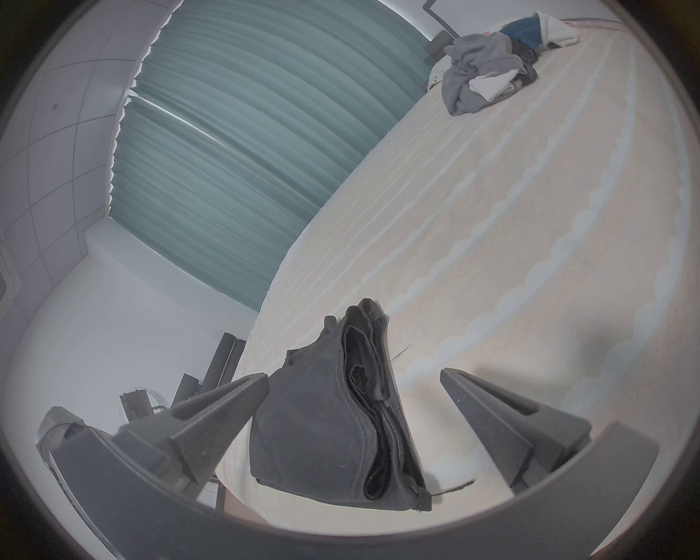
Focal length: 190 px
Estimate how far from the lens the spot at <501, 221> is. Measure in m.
0.139 m
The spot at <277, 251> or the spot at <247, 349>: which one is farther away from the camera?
the spot at <277, 251>
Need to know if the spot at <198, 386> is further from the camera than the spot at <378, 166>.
yes
